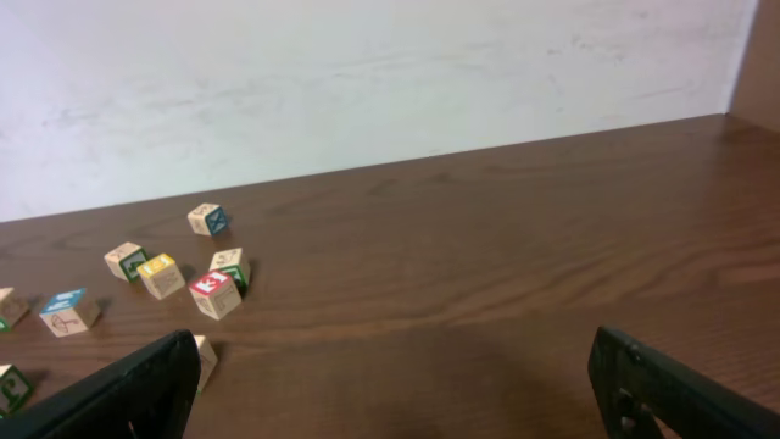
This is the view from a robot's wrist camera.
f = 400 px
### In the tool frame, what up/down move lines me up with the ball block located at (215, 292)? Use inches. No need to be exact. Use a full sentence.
The up/down move of the end effector in its own frame that lines it up with the ball block located at (215, 292) is 5 inches down.

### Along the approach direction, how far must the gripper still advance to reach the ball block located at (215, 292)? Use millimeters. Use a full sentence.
The along-axis distance from the fingertips to the ball block located at (215, 292) works out to 219 millimeters.

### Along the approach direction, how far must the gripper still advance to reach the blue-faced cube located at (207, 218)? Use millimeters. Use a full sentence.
The along-axis distance from the fingertips to the blue-faced cube located at (207, 218) works out to 362 millimeters.

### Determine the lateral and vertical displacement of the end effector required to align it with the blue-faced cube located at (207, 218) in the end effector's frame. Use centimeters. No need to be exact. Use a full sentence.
Aligning the claw with the blue-faced cube located at (207, 218) in the gripper frame takes 22 centimeters left and 13 centimeters down.

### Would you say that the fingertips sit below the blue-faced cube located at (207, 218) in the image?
Yes.

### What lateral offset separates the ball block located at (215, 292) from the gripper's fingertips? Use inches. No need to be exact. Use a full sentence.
I need to move sideways to line up with the ball block located at (215, 292), and the move is 6 inches left.

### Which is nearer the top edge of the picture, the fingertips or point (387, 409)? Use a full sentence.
The fingertips are nearer the top of the picture than point (387, 409).

